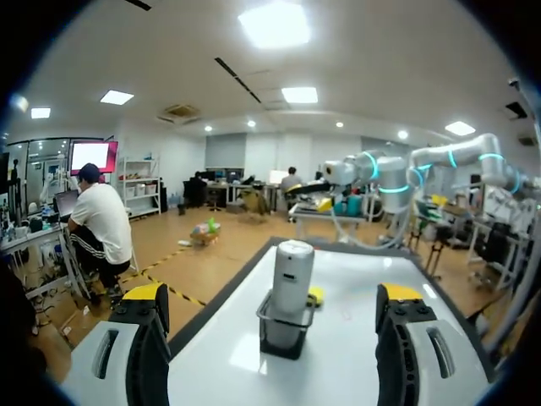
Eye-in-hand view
**Question:** Checking: how far is the point at <273, 178> from my camera right now? Round it.
**Answer:** 16 ft

**Question:** Checking: how far is the point at <304, 57> from my camera right now? Round it.
**Answer:** 5 ft

**Question:** Checking: how far is the point at <325, 99> from my camera right now? Round it.
**Answer:** 9 ft

**Question:** Checking: how far is the point at <415, 143> from my camera right now? Round it.
**Answer:** 13 ft

**Question:** Checking: how far is the point at <135, 224> from my camera right now? Round it.
**Answer:** 10 ft

